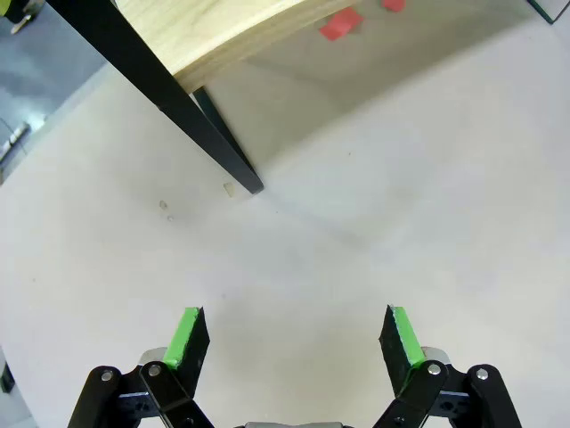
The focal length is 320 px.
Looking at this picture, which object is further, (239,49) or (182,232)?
(182,232)

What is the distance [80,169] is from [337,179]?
25.1 cm

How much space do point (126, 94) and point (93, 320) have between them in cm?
22.3

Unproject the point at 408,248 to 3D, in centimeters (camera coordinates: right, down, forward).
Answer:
(9.0, 2.1, 23.2)

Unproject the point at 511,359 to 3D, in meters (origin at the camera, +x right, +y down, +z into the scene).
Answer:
(0.187, 0.117, 0.207)

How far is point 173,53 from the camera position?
9.3cm

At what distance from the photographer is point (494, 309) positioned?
0.709 ft

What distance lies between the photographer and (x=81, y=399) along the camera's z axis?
7.1 centimetres

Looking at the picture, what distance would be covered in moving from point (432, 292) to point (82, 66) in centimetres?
43.5

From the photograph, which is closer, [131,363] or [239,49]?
[239,49]

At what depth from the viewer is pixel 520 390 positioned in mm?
201

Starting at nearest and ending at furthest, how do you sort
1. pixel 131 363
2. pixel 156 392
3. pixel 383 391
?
1. pixel 156 392
2. pixel 383 391
3. pixel 131 363

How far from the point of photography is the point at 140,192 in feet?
0.867

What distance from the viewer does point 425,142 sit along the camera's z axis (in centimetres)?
24.1

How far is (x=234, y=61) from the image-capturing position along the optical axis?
0.338 ft

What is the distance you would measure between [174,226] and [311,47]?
0.198 meters

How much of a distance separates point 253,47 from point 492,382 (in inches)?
5.36

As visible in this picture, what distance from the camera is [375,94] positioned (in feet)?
0.823

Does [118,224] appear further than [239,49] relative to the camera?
Yes

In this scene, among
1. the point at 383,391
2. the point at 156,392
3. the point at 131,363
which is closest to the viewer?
the point at 156,392

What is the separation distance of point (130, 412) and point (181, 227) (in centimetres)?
18.4

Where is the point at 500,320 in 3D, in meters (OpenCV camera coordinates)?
(0.172, 0.082, 0.214)

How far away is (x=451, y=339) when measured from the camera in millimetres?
218
